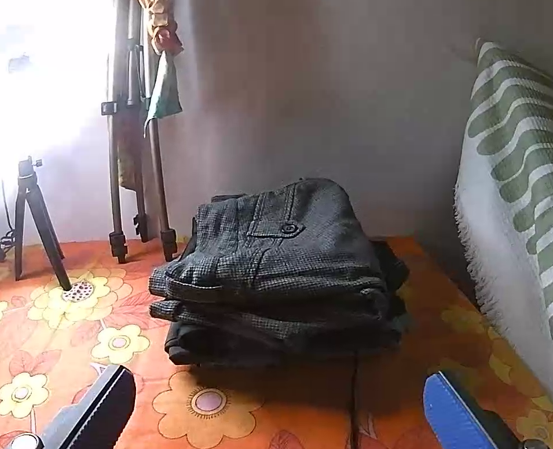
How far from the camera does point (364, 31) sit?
1.686 feet

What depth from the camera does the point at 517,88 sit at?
1.464 ft

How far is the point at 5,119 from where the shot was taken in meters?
0.397

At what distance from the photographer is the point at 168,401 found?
29.1cm

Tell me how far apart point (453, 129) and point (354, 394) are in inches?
19.55

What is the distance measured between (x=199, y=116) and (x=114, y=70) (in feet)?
0.538

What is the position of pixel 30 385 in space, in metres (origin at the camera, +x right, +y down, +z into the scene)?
(-0.264, 0.161, 0.281)

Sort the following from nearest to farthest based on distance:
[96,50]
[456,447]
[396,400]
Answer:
1. [456,447]
2. [396,400]
3. [96,50]

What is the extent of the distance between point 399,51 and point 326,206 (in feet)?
1.086

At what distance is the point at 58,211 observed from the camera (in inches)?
23.04

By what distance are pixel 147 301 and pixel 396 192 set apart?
457mm

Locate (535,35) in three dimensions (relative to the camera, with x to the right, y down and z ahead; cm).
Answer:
(50.9, -40.4, 49.3)

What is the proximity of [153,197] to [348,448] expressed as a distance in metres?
0.494

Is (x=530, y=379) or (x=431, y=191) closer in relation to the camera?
(x=530, y=379)

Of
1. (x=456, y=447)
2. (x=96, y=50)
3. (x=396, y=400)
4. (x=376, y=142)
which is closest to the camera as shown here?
(x=456, y=447)

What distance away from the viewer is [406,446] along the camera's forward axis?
0.248m

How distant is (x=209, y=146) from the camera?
57.7 centimetres

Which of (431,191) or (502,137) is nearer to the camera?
(502,137)

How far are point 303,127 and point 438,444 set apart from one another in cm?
49.2

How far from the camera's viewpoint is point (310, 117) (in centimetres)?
56.8

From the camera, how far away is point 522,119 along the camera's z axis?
1.426 ft

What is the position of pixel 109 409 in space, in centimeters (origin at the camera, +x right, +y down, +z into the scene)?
(-4.7, 5.0, 8.1)

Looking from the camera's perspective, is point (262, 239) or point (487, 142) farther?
point (487, 142)
